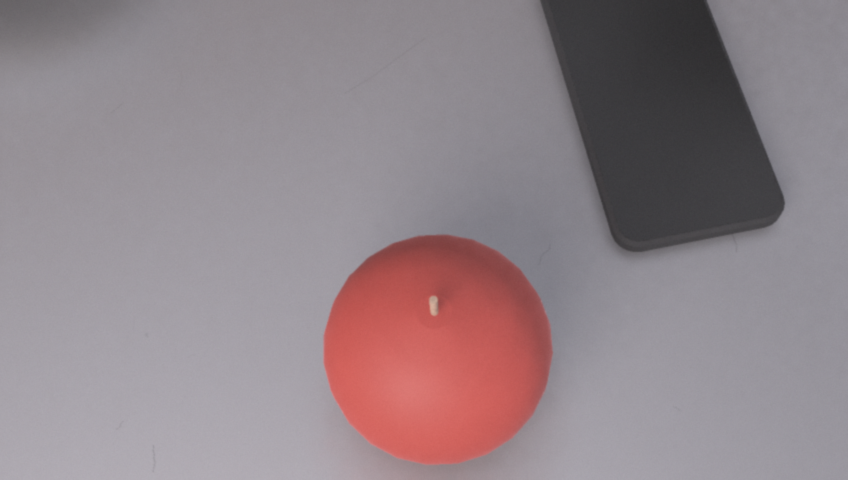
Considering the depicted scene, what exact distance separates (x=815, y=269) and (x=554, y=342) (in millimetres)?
107

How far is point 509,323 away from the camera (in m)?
0.307

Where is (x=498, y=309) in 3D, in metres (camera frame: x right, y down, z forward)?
(0.023, 0.022, 0.308)

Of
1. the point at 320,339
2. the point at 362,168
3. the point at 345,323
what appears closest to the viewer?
the point at 345,323

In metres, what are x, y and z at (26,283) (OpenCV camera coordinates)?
(-0.159, 0.017, 0.392)

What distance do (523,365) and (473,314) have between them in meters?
0.023

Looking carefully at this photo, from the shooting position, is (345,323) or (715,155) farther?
(715,155)

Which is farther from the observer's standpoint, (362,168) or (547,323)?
(362,168)

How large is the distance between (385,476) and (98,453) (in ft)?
0.351

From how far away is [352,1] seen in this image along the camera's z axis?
444mm

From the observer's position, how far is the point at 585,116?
404 mm

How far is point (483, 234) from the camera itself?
0.393 m

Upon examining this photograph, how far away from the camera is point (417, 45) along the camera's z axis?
1.418 feet

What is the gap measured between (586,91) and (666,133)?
0.123 feet

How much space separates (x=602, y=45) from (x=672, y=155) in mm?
59

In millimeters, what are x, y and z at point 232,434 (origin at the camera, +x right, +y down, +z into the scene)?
(-71, 72, 363)

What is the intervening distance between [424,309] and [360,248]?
0.308ft

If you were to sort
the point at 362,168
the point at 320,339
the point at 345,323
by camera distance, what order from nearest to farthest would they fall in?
1. the point at 345,323
2. the point at 320,339
3. the point at 362,168

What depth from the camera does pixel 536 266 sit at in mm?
386

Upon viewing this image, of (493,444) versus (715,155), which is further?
(715,155)

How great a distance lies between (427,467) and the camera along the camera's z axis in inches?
14.00

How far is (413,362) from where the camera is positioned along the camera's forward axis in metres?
0.300

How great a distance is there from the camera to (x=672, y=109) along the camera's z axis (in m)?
0.404
